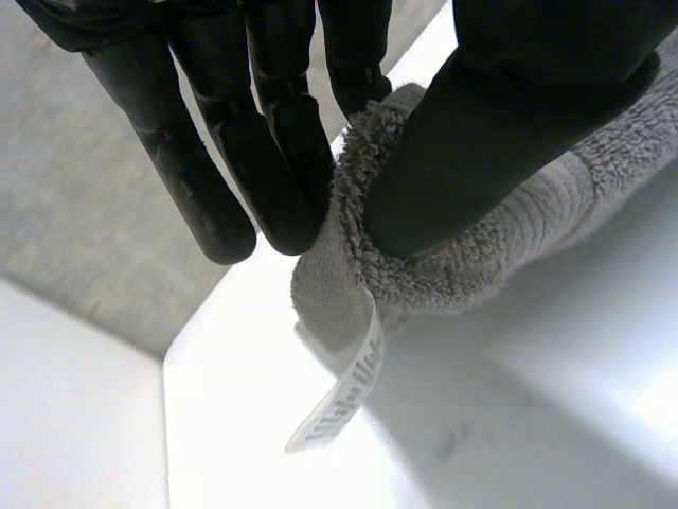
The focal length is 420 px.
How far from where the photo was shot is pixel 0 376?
457mm

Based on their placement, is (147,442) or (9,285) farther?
(9,285)

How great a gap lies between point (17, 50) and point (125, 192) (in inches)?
8.83

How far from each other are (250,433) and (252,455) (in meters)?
0.03

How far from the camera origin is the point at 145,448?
19.85 inches

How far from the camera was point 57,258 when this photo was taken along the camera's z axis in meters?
0.65

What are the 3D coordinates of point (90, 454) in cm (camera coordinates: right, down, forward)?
(-26.9, 21.2, 44.4)

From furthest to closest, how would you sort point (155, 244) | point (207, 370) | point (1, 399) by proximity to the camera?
point (155, 244), point (207, 370), point (1, 399)

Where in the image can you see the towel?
[476,256]

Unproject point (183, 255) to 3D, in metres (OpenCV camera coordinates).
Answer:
(-0.271, -0.005, 0.720)

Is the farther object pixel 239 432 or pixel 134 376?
pixel 134 376

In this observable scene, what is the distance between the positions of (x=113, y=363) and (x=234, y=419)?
0.28m

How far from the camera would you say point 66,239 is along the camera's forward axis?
64.3cm

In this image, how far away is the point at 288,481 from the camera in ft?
1.14

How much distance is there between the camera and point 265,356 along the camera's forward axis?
49.4 centimetres

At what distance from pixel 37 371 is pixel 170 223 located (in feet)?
0.95

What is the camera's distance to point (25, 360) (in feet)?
1.66

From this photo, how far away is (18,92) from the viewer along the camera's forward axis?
0.57 meters
